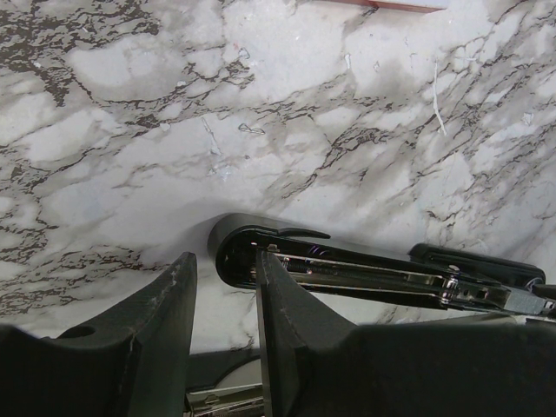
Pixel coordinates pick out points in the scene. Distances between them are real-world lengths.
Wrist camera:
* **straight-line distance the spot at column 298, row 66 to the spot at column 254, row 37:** 2.4cm
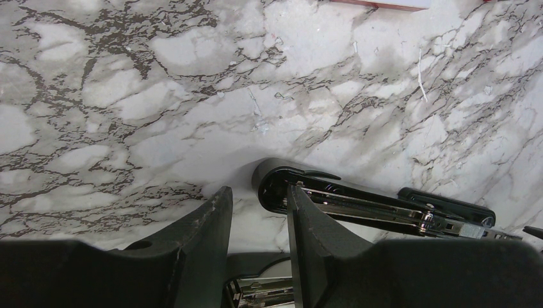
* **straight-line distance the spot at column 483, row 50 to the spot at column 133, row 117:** 25.9cm
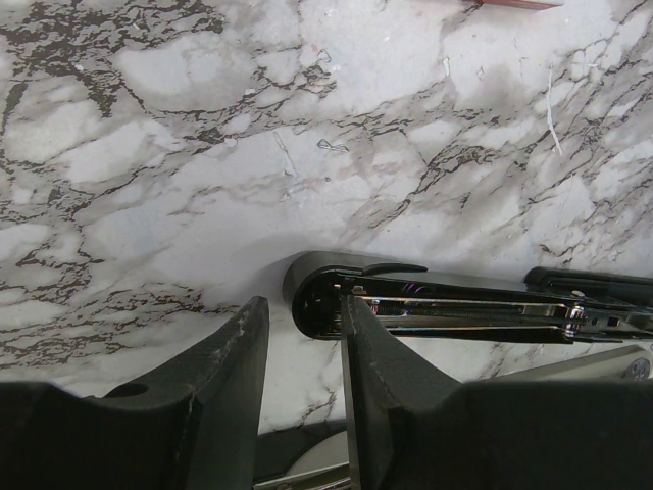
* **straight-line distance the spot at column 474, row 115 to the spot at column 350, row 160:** 6.0cm
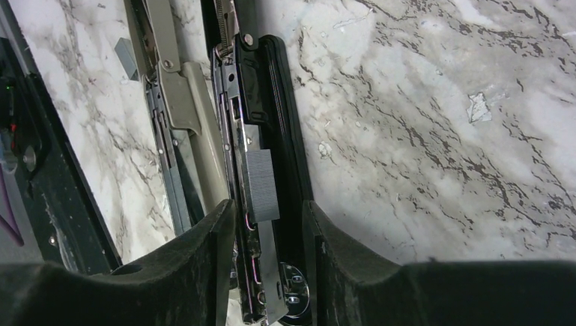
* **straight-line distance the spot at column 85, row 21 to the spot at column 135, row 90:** 10.9cm
